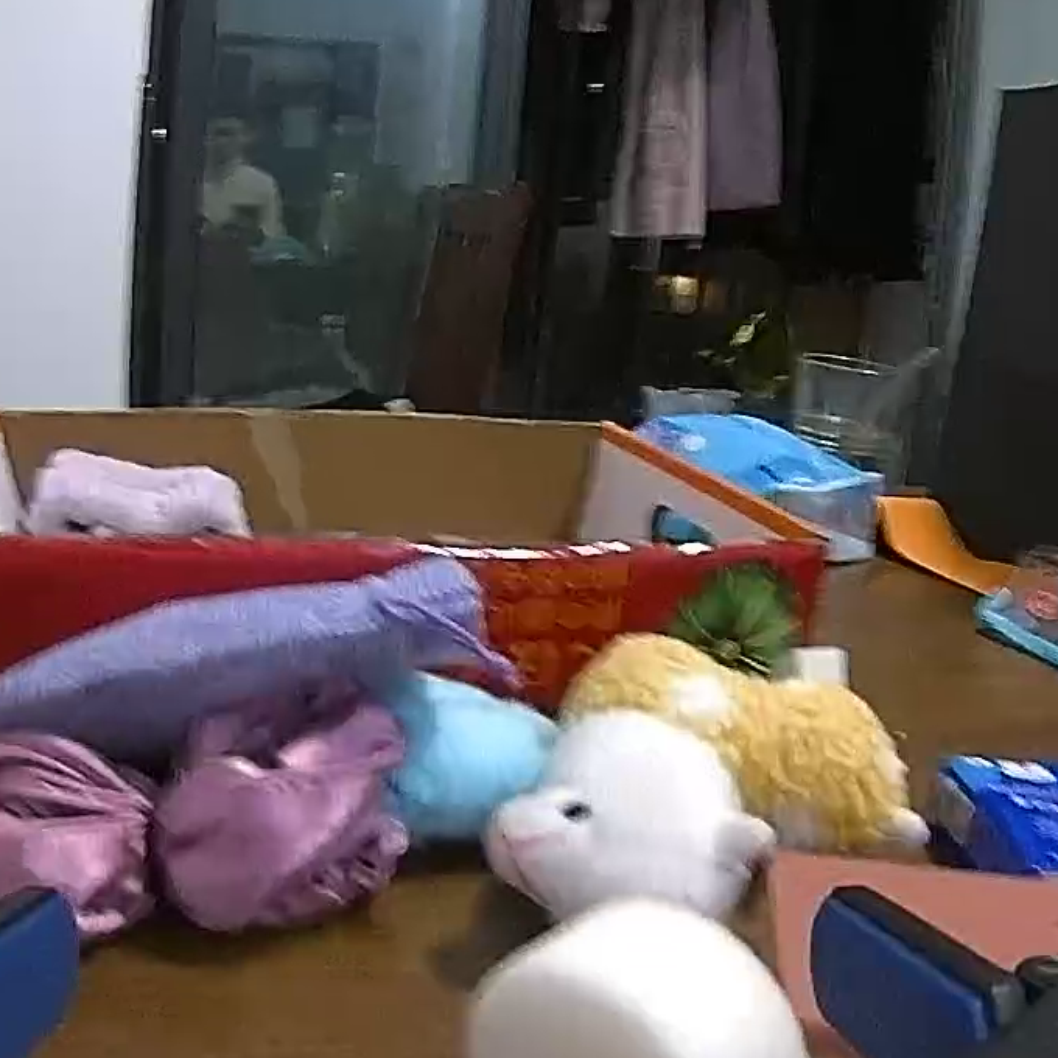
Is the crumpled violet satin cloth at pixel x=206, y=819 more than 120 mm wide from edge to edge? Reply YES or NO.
NO
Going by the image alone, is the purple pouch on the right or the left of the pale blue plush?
Left
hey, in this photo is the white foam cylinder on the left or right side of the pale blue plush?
Right
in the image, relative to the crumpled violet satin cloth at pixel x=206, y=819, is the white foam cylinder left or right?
Right
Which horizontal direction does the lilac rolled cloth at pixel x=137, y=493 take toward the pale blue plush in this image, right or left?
Right
